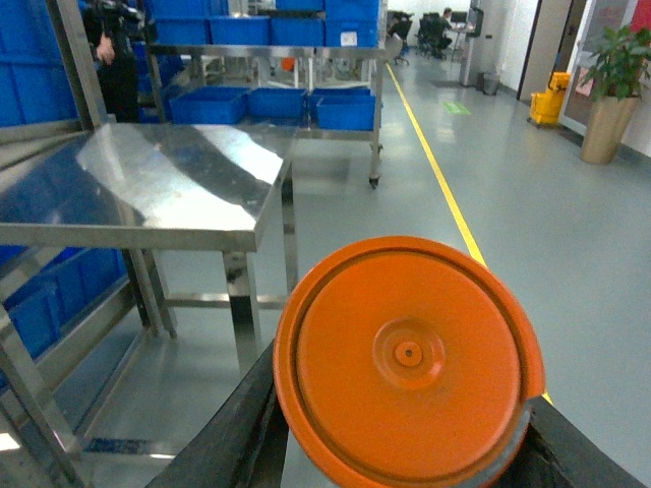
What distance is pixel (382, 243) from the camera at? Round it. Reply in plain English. From the viewpoint of this photo, pixel (382, 243) is 0.07 m away.
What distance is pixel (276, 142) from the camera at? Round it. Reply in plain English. From the viewpoint of this photo, pixel (276, 142) is 1.01 m away.
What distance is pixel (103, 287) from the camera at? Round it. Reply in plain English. From the viewpoint of this photo, pixel (103, 287) is 1.34 m away.
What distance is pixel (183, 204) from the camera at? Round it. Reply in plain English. From the viewpoint of this photo, pixel (183, 204) is 0.69 m away.
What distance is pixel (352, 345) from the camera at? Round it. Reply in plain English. From the viewpoint of this photo, pixel (352, 345) is 0.07 m away.
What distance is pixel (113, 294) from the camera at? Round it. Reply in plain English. From the viewpoint of this photo, pixel (113, 294) is 1.32 m away.
